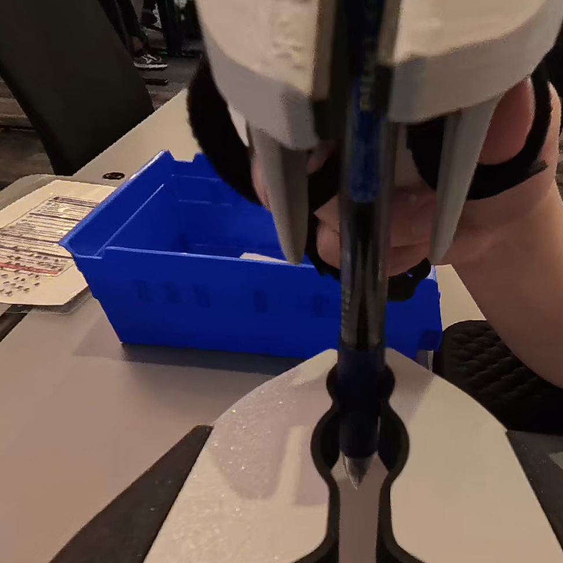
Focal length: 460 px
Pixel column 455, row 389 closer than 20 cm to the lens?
yes
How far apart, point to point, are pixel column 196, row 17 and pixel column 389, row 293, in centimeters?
572.9
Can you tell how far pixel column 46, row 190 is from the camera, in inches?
29.3
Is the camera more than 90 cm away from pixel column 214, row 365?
no
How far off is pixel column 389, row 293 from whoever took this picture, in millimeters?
179
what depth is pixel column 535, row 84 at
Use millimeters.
101
